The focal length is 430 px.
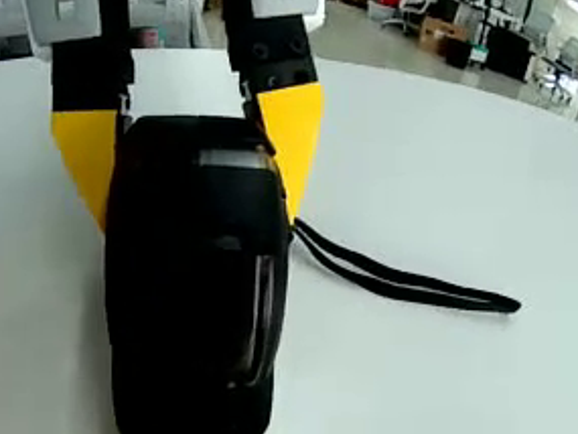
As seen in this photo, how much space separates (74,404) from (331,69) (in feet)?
1.373

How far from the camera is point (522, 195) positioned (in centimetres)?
31.3

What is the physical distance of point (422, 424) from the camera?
5.66 inches

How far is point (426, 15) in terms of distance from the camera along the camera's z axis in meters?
4.303

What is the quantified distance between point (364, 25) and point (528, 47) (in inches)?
75.56

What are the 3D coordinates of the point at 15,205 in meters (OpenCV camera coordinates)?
(-0.145, -0.009, 0.196)

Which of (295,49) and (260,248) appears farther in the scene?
(295,49)

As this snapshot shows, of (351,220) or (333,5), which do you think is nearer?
(351,220)

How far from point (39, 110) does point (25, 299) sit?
202mm

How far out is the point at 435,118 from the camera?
399 millimetres

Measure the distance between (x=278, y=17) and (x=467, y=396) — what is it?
0.515ft

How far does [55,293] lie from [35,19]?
0.111m

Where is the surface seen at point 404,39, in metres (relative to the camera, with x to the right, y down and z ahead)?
(1.330, -1.931, 4.313)

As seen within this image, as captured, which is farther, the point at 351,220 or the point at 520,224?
the point at 520,224

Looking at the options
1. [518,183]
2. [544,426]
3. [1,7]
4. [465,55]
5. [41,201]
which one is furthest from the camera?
[465,55]

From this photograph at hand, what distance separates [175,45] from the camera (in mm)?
870

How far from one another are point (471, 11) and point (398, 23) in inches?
35.21

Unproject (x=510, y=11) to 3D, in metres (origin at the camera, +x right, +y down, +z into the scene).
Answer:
(2.920, -2.610, 4.478)

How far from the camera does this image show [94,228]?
0.194 meters

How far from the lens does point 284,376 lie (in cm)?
15.0

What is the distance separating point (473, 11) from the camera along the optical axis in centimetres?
412.1

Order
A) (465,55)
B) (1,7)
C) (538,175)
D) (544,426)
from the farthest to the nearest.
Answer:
(465,55), (1,7), (538,175), (544,426)

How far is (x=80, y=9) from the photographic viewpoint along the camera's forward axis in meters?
0.107
